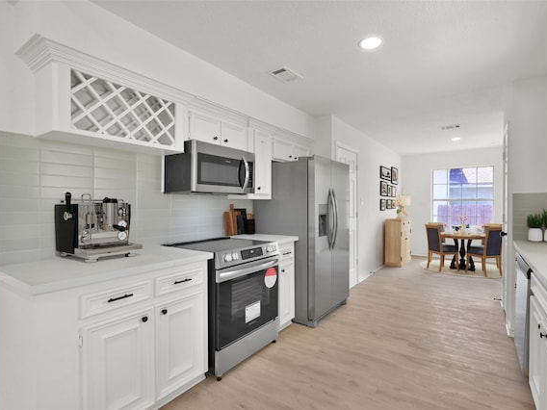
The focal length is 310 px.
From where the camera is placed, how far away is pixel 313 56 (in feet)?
8.77

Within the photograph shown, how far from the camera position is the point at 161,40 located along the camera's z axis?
245 centimetres

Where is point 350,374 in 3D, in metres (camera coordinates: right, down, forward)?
(0.59, 1.30, 2.39)

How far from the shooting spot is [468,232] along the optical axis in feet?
20.0

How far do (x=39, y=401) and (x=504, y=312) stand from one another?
4444mm

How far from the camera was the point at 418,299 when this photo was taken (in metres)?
4.21

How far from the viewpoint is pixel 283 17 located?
2142 mm

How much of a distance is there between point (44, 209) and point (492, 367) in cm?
348

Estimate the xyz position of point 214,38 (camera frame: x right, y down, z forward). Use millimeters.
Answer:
(-450, -1274, 2416)

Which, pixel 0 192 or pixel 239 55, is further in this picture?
pixel 239 55

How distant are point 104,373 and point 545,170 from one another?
12.9 feet

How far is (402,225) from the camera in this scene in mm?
6355

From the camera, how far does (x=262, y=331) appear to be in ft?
9.12

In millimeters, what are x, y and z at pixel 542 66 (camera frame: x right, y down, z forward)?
(2446, -1255, 2784)

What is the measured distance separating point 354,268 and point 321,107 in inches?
103

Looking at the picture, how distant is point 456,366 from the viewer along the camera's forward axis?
8.16 ft

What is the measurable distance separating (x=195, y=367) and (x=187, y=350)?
160mm

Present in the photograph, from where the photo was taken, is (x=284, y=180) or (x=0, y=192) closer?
(x=0, y=192)

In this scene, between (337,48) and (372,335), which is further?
(372,335)

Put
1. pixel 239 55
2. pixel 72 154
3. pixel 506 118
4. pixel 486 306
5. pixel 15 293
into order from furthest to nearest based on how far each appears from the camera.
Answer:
1. pixel 486 306
2. pixel 506 118
3. pixel 239 55
4. pixel 72 154
5. pixel 15 293

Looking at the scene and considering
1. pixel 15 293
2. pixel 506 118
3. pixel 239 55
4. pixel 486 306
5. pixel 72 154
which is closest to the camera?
pixel 15 293

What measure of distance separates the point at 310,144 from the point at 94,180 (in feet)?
9.59

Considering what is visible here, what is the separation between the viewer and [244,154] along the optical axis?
308 centimetres
